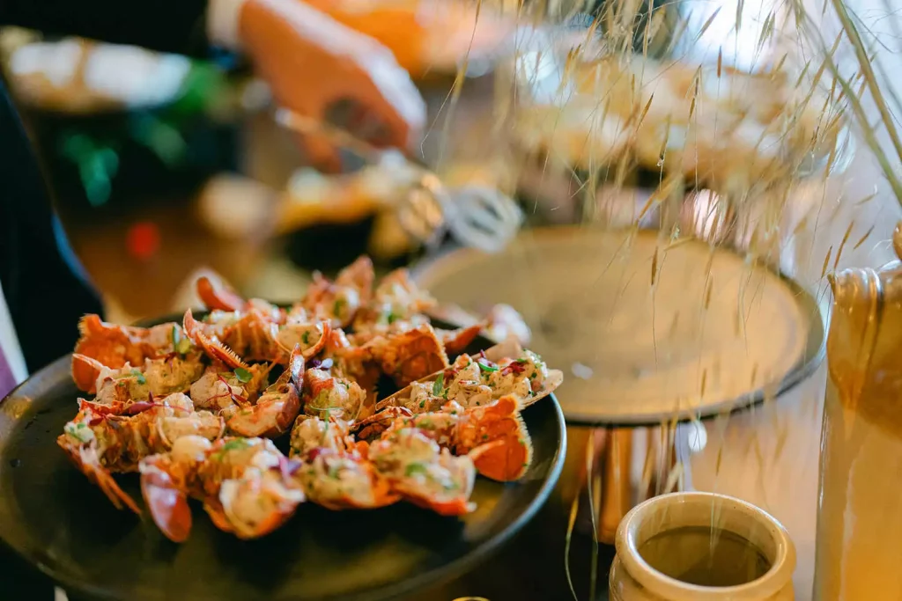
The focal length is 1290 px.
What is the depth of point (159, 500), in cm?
55.6
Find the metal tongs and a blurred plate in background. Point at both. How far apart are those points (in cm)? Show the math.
Metal tongs: at (430, 197), depth ≈ 106.2 cm
Blurred plate in background: at (642, 321), depth ≈ 82.2 cm
Gap in the image plane ≈ 16.9 cm
Depth gap = 106.2 - 82.2 = 24.0 cm
Distance = √(gap in the image plane² + depth gap²) = √(16.9² + 24.0²) = 29.4 cm
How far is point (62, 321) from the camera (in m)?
0.81
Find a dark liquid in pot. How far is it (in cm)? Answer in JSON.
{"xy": [705, 557], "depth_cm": 64.9}
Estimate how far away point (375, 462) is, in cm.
57.0
